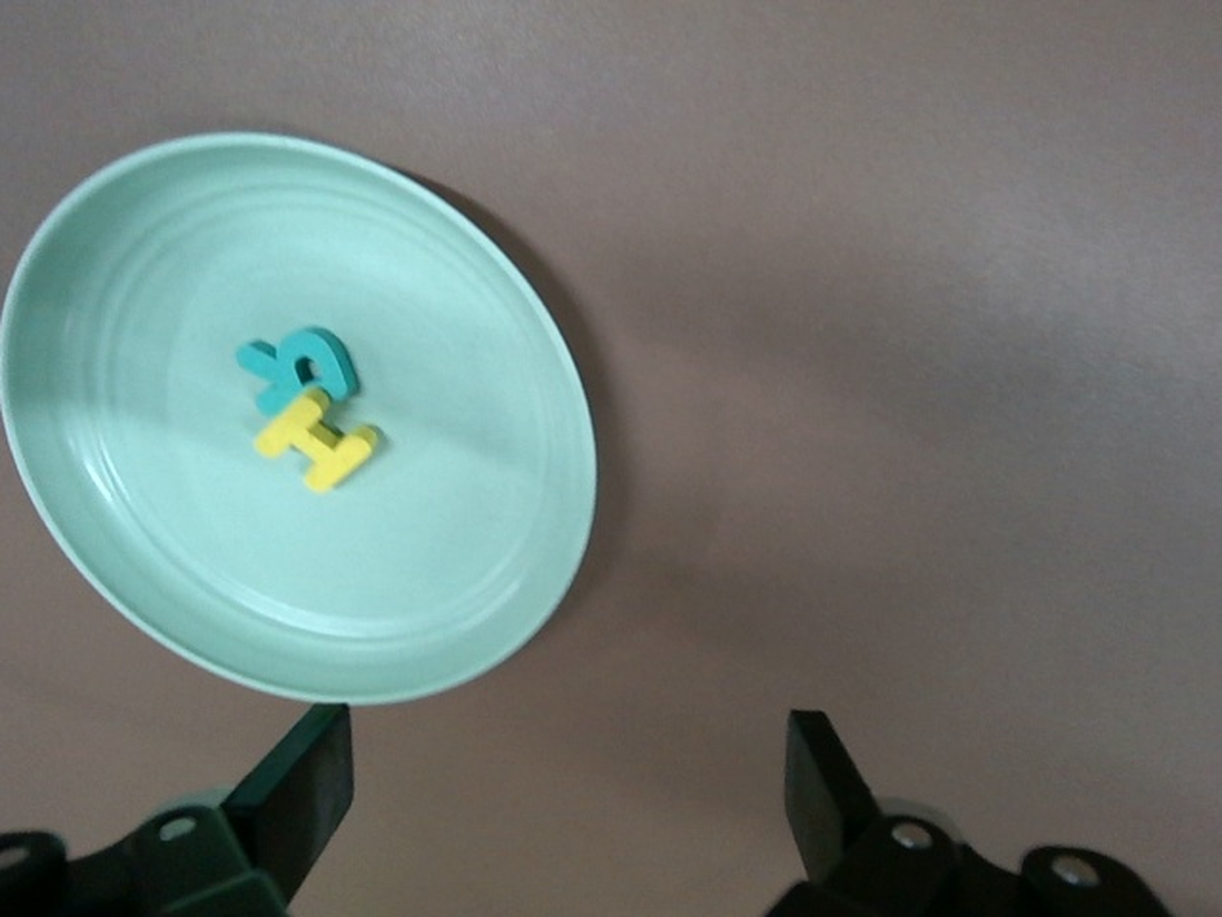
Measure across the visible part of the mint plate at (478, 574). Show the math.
Actual size ≈ 19.7 cm
Edge pixels: (48, 220), (546, 618)
Size in pixels = √((546 - 48)² + (618 - 220)²) = 638 px
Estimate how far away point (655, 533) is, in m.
0.28
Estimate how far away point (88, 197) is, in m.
0.22
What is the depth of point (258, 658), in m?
0.29
